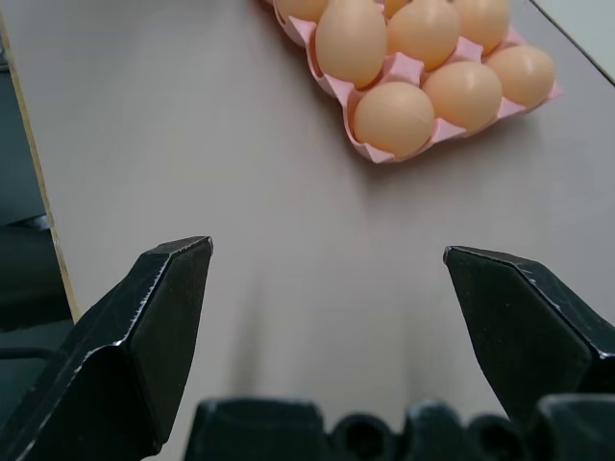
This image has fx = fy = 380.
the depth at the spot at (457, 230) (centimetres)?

20.3 cm.

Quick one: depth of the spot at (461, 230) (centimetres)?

20.3 cm.

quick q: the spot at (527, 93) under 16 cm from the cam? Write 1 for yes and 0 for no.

0

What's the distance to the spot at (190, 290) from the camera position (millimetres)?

84 mm.

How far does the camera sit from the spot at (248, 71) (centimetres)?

23.8 cm.

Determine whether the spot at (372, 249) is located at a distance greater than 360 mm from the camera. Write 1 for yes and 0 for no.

0

